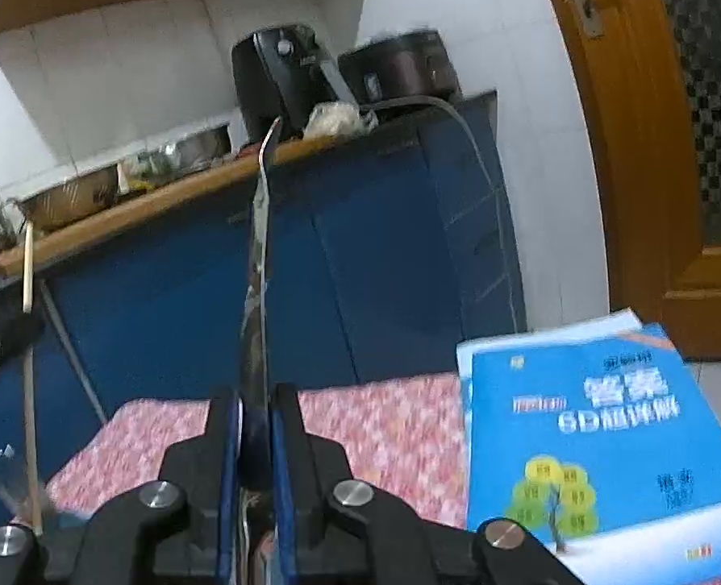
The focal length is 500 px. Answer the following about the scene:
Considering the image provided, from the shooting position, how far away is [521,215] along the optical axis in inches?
57.18

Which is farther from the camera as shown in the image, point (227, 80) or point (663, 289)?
point (227, 80)

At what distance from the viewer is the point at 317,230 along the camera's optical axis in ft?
2.909

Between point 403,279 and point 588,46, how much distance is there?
2.376 feet

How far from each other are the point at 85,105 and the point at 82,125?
2.00 inches

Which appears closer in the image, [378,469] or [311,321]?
[378,469]

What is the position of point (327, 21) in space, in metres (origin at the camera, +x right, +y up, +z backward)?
(-0.074, 0.936, -1.535)

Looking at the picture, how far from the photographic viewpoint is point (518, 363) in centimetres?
43.2

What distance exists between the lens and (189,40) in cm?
118.5

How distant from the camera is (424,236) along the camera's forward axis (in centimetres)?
113.0

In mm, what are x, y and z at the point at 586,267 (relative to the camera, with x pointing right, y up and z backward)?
(690, 68, -1385)

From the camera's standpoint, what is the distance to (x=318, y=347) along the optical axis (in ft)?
2.979

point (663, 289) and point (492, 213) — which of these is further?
point (492, 213)

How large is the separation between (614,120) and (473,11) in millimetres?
513

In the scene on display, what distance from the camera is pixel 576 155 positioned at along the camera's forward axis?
1267mm

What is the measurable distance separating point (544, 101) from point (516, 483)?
4.017 feet

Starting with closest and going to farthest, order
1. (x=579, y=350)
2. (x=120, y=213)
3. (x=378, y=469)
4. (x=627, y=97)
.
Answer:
(x=378, y=469) → (x=579, y=350) → (x=120, y=213) → (x=627, y=97)

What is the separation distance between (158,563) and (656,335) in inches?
18.25

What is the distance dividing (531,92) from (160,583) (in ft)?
4.720

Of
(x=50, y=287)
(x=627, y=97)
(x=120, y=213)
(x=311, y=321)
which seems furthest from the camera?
(x=627, y=97)

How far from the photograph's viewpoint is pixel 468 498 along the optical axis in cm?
30.1

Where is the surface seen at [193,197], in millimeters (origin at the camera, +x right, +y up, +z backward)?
(-238, 137, -675)

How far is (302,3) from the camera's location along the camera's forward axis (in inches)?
57.76
